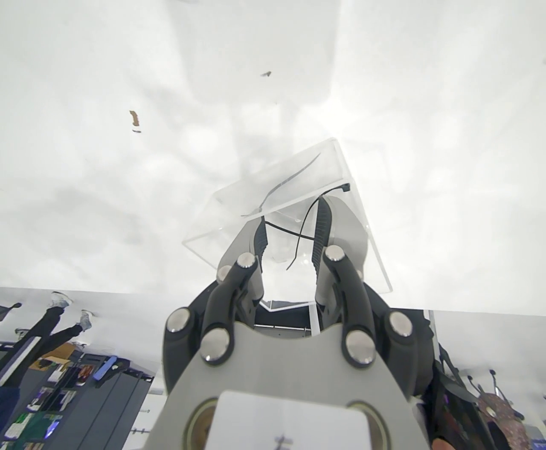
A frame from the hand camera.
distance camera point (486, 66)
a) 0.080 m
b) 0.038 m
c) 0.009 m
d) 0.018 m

a

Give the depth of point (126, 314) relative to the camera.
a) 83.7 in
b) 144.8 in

a

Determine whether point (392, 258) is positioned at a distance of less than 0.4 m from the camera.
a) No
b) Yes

b

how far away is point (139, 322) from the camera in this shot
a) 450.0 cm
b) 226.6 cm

b

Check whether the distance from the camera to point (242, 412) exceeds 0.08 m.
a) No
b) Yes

a

